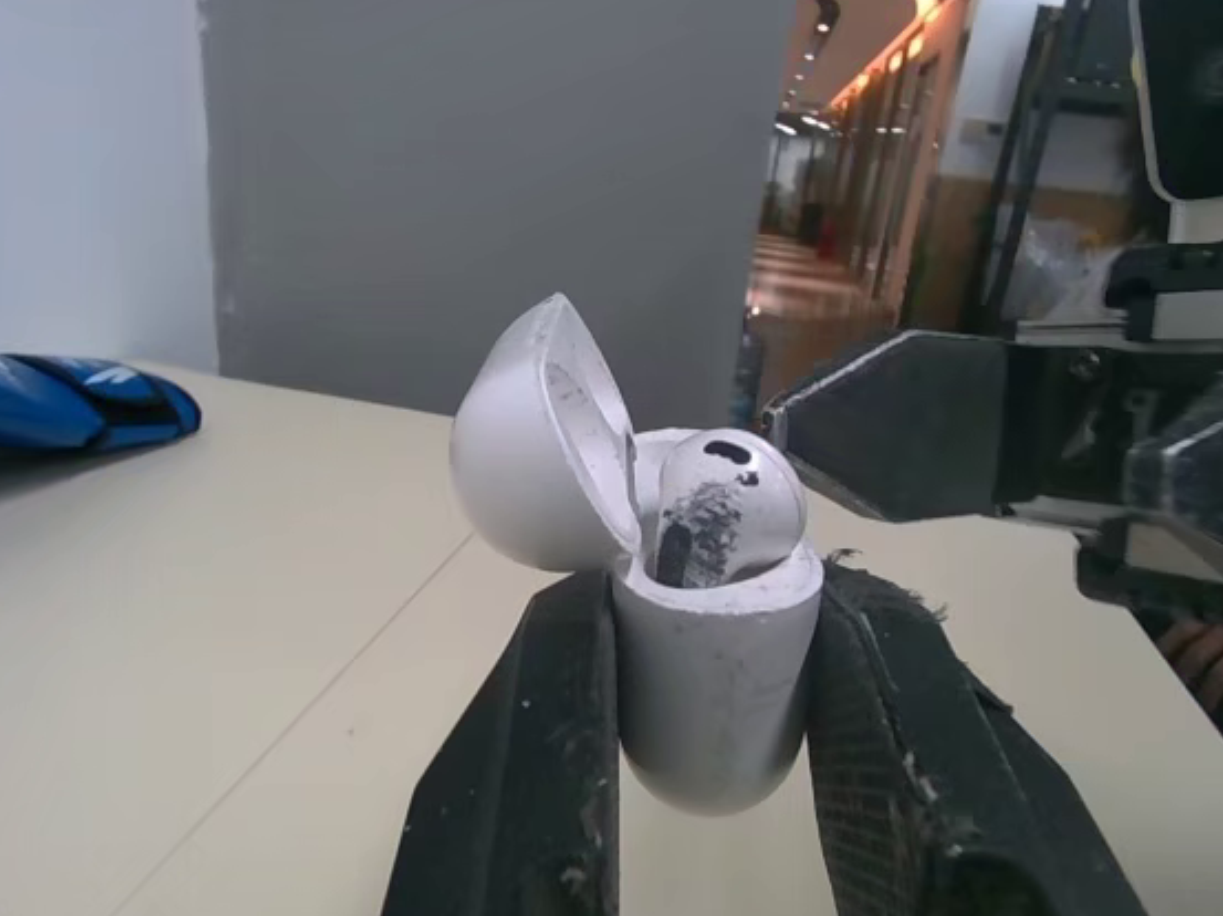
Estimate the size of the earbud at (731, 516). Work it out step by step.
Actual size ≈ 1.5 cm
Edge pixels: (726, 582), (738, 429)
Size in the image = √((738 − 726)² + (582 − 429)²) = 153 px
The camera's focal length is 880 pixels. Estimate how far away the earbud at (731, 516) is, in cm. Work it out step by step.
Distance from the camera = focal length × actual size / size in the image = 880 × 1.5 / 153 = 8.6 cm
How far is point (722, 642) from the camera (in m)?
0.08
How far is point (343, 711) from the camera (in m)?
0.33
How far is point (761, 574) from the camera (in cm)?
8.2
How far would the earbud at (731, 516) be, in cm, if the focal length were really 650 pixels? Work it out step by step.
Distance from the camera = focal length × actual size / size in the image = 650 × 1.5 / 153 = 6.4 cm
